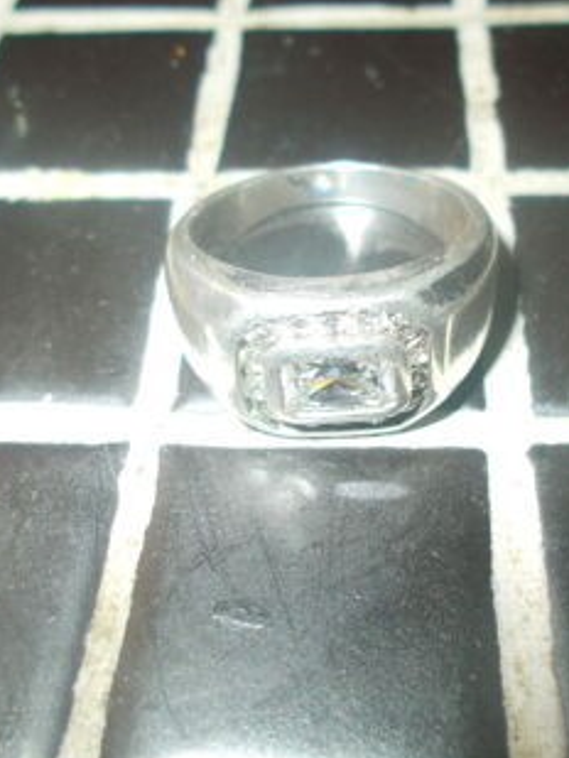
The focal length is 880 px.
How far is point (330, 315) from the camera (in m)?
0.056
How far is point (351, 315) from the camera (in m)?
0.056
